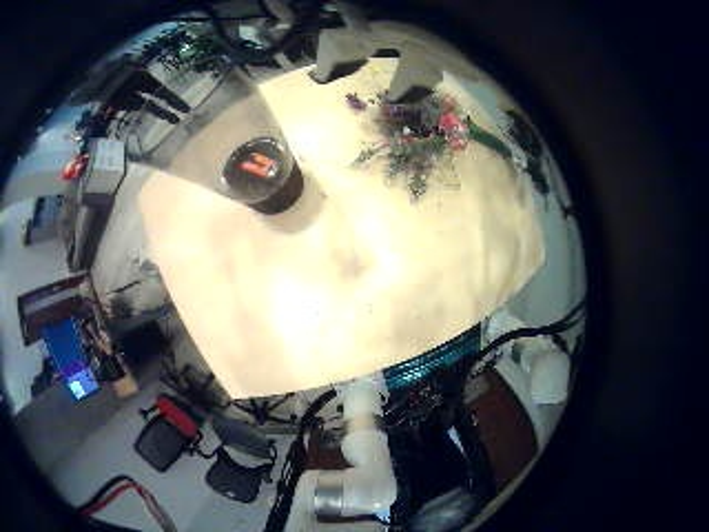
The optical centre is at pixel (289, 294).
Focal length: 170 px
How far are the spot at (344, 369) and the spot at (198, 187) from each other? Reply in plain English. 551 millimetres or so.
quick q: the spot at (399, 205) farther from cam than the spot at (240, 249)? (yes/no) no
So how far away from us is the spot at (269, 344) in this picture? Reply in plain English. Depth: 378 millimetres.
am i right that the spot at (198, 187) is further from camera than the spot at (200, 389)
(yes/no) no
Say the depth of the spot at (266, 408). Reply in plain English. Looks like 1304 millimetres.
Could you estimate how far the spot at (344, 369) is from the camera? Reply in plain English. Looks like 348 millimetres.
